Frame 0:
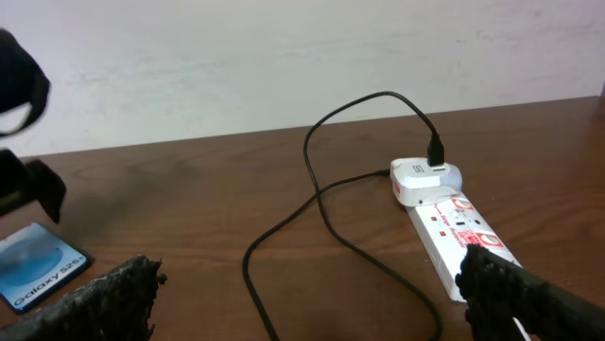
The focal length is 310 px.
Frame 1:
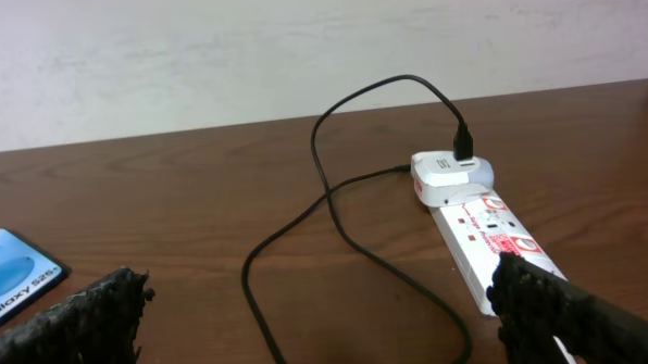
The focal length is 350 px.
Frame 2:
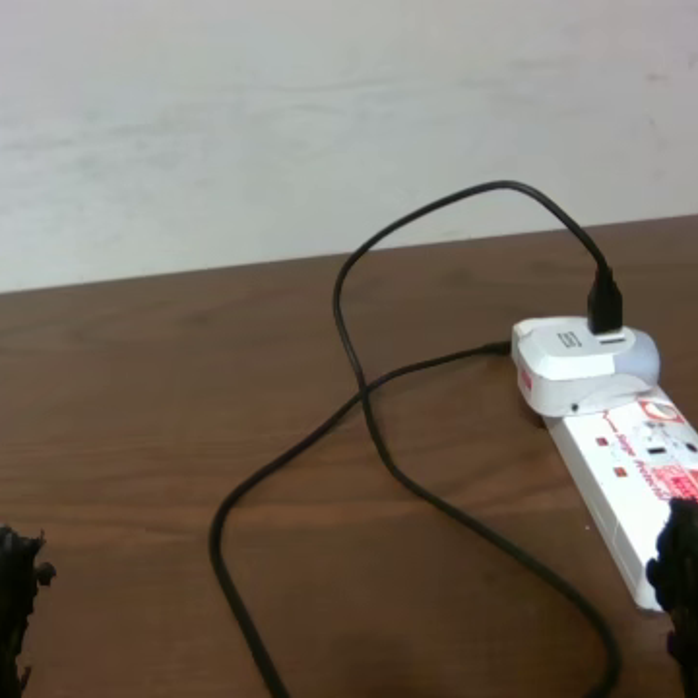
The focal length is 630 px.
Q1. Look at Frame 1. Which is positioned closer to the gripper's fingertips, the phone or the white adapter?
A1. The white adapter.

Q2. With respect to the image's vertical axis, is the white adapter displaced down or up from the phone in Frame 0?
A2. Up.

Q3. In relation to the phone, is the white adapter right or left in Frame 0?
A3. Right.

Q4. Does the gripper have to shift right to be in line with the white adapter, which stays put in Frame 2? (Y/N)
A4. Y.

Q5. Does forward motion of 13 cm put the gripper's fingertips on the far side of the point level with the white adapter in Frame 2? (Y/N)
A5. N.

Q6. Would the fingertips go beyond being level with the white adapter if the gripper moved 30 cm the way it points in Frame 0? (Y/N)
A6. Y.

